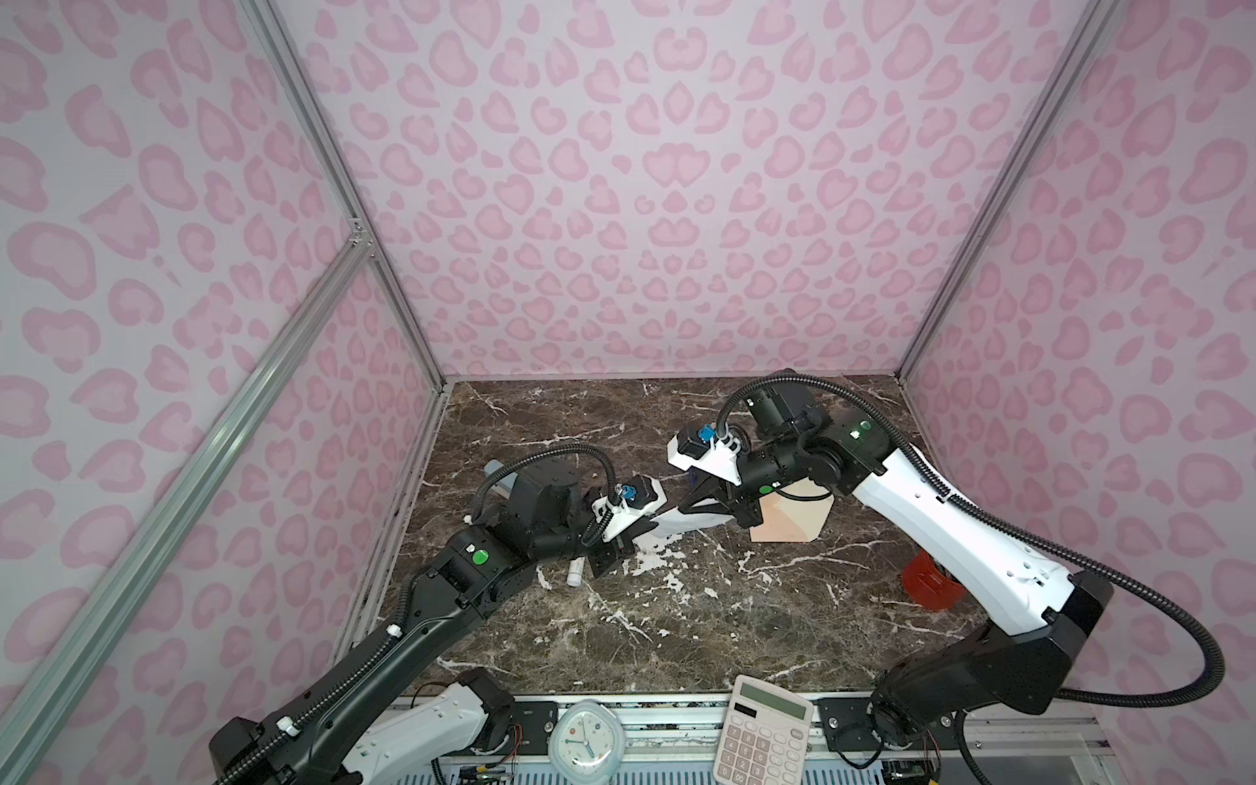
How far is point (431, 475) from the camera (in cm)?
105.2
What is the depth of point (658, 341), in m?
1.19
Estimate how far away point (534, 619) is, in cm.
85.9
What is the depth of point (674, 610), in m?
0.86
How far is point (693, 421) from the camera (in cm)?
114.5
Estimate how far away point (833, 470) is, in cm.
48.2
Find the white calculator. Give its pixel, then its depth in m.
(762, 721), 0.732 m
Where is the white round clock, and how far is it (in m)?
(587, 742), 0.709 m
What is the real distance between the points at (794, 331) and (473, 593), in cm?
95.2
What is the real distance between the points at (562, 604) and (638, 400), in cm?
50.5
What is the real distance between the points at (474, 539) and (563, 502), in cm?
9.8
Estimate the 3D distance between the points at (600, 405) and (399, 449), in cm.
47.1
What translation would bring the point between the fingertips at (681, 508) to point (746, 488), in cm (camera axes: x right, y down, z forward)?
7.3, -3.7, -7.2
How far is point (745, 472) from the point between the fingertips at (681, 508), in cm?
11.7
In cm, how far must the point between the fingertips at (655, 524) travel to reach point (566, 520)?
15.0
